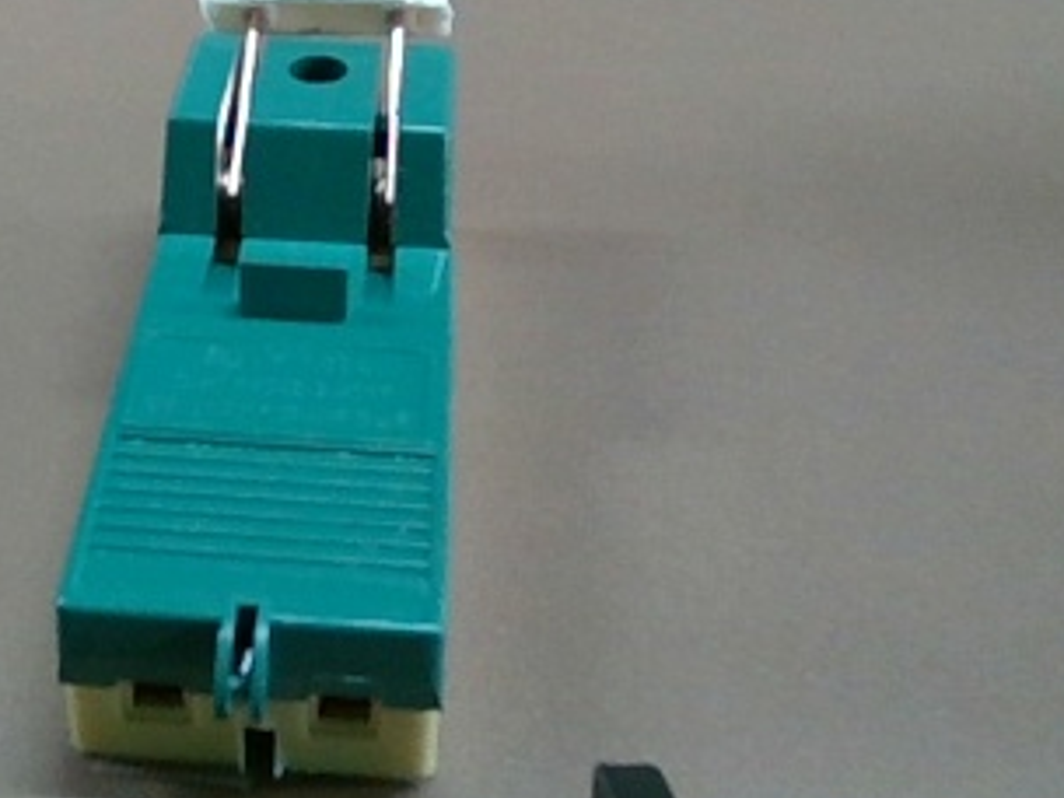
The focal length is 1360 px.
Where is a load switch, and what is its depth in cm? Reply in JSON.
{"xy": [278, 442], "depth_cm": 16.7}
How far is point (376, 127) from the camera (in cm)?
19.4
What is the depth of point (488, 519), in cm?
19.7
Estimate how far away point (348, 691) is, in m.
0.150
